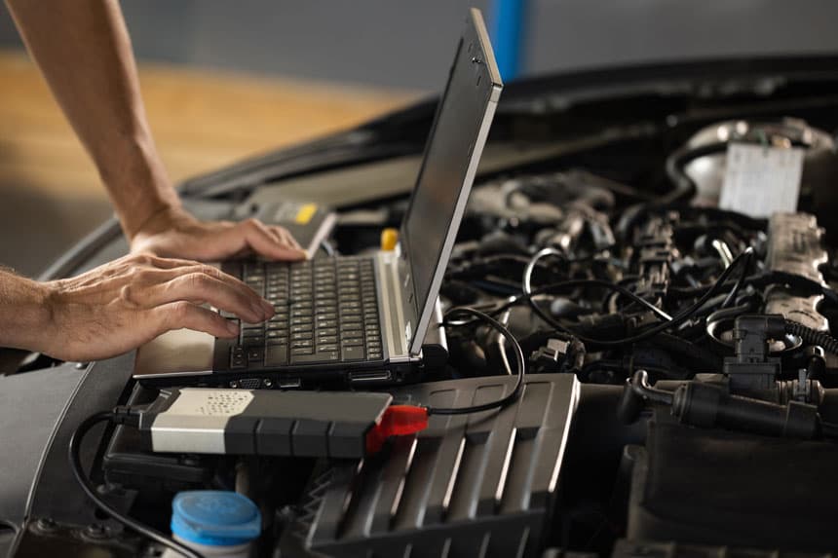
The spot at column 68, row 64 or the blue plastic cap near column 214, row 517, farther from camera?
the spot at column 68, row 64
Give an estimate of the distance between the silver laptop lid near column 446, row 174 and the blue plastic cap near column 214, row 517.
~0.37 metres
camera to the spot at column 549, row 422 distance pls
~1.13 metres
What depth would a depth sensor at the camera report for the silver laptop lid?
~1.29 metres
the depth at the laptop keyboard?
~1.35 metres
Of the spot at column 288, row 251 and the spot at column 218, row 454, is the latter farther from the camera? Write 1 for yes and 0 for no.
0
Let me know the depth of the ribbed plastic engine cover near column 447, row 479.
~1.08 metres
